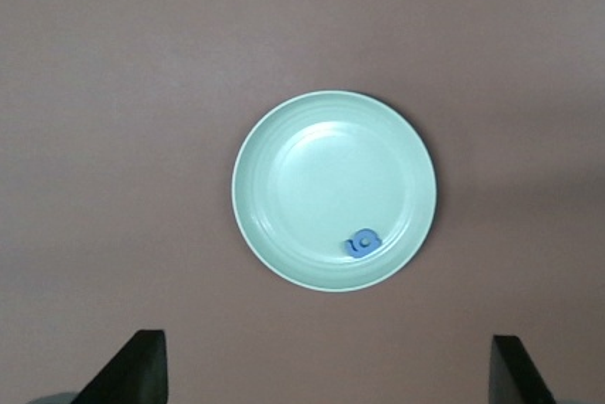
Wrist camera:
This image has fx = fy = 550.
Along the approach direction, how far must the gripper still advance to reach the green plate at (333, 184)? Use a full sentence.
The forward distance from the fingertips along the approach axis to the green plate is 15.5 inches.
